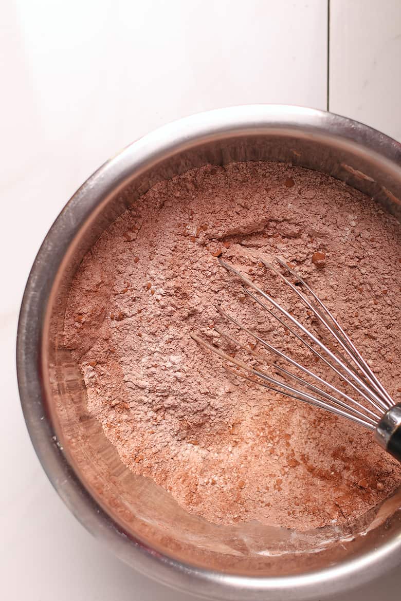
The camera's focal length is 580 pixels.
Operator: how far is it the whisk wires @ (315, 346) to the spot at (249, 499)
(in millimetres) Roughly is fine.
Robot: 79mm
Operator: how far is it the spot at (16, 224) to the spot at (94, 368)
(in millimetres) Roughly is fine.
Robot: 90mm
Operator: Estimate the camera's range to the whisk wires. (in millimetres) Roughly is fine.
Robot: 278mm
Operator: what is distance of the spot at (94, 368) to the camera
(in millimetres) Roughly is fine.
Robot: 274mm
